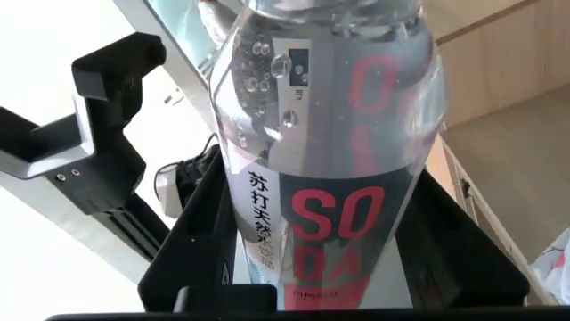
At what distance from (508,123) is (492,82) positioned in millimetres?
122

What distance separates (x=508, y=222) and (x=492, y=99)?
0.357 metres

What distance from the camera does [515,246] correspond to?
0.529 meters

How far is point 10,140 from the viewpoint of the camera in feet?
0.961

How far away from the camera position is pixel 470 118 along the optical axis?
2.602 ft

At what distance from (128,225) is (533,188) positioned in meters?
0.742

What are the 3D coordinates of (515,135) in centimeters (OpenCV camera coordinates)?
(57.9, -6.2, 72.0)

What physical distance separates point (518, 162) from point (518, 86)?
21.6 cm

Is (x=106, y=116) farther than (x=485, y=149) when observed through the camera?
No

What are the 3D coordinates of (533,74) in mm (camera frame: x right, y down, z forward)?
(613, -211, 708)

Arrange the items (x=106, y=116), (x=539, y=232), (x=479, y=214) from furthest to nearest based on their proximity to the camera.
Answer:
1. (x=479, y=214)
2. (x=539, y=232)
3. (x=106, y=116)

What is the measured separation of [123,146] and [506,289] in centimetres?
32.8

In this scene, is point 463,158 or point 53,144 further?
point 463,158

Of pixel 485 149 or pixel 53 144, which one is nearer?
pixel 53 144

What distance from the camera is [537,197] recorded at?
0.573m

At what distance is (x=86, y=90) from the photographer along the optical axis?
0.221 m

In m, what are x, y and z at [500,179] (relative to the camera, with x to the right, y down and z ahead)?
(0.486, 0.044, 0.648)

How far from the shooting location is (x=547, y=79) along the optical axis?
27.94 inches

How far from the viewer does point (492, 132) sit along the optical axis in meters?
0.767

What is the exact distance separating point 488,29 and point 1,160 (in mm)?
894

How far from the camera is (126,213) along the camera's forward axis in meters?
0.340

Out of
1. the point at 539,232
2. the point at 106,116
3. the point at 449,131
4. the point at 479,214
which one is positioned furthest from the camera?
the point at 449,131

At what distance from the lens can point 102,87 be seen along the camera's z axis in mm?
219
